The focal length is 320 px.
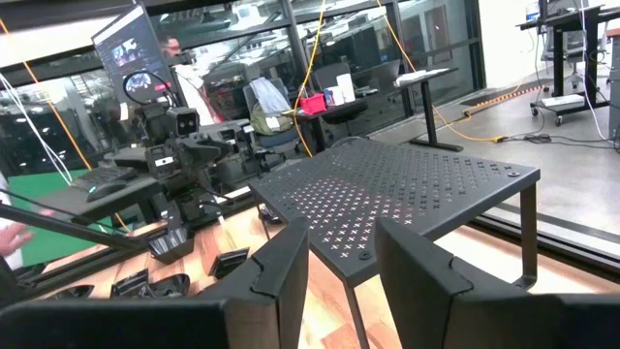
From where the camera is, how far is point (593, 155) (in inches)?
90.85

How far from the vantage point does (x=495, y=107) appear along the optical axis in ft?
13.184

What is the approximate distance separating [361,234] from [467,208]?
91 mm

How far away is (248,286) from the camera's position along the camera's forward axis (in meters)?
0.061

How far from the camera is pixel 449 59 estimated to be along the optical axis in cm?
443.2

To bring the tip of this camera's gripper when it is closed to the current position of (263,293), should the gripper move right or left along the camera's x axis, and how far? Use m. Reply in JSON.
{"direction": "left", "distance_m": 0.020}

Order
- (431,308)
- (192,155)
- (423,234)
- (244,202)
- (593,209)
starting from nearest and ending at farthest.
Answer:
1. (431,308)
2. (423,234)
3. (192,155)
4. (244,202)
5. (593,209)

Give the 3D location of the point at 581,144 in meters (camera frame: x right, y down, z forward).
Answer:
(2.150, -0.238, 2.514)

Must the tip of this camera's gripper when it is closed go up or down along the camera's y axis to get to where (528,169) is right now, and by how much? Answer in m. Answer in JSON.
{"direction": "up", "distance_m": 0.023}

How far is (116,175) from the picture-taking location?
1185mm

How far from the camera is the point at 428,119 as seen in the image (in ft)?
10.808

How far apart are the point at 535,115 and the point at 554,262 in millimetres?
3715

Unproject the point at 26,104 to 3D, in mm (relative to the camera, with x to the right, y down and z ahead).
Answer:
(-2763, -668, 2966)

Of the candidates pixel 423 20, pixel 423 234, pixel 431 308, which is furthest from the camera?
pixel 423 20

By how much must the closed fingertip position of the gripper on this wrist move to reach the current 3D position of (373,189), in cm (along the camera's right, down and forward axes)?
(5.4, -0.2, 24.2)

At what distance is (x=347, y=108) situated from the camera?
2.559 m

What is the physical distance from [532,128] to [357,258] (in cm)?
355.2

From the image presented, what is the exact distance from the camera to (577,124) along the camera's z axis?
2.850 meters

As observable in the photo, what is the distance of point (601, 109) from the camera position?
2.866m

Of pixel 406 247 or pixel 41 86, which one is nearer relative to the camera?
pixel 406 247

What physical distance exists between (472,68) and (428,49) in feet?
2.773

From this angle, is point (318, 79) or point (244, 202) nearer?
point (244, 202)

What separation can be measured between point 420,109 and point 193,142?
179.30 inches

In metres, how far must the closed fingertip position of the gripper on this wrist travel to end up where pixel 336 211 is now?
0.212

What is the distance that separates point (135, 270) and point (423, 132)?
12.029 ft

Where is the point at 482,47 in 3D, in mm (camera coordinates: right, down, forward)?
(2380, -1801, 4441)

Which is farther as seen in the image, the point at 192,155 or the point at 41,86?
the point at 41,86
